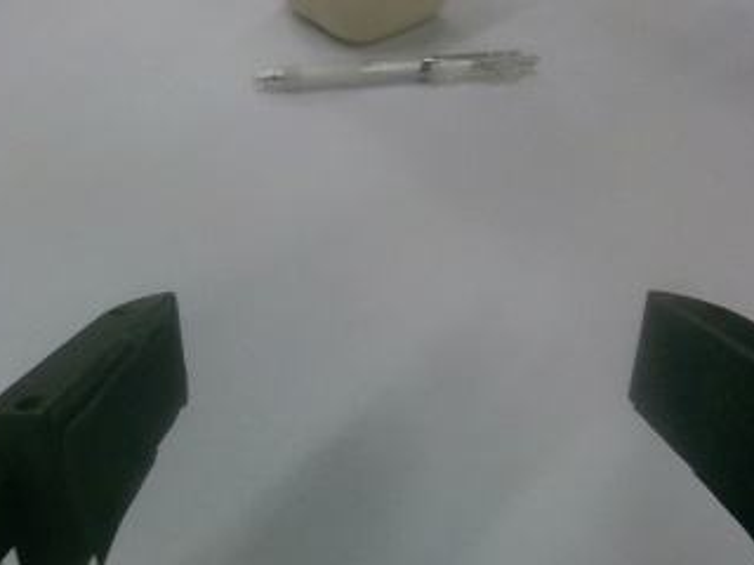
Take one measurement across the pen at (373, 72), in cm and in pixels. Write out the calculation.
Physical span ≈ 15.1 cm
Opposite edges: (255, 79), (535, 64)
Span in pixels = √((535 − 255)² + (79 − 64)²) = 280 px
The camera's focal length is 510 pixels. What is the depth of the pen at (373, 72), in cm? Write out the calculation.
Depth = focal length × physical span / span in pixels = 510 × 15.1 / 280 = 27.5 cm
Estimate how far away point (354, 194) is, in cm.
21.4
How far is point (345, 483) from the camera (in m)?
0.143
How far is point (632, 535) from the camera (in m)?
0.137
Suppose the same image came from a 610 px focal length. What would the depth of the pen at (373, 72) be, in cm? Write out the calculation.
Depth = focal length × physical span / span in pixels = 610 × 15.1 / 280 = 32.9 cm
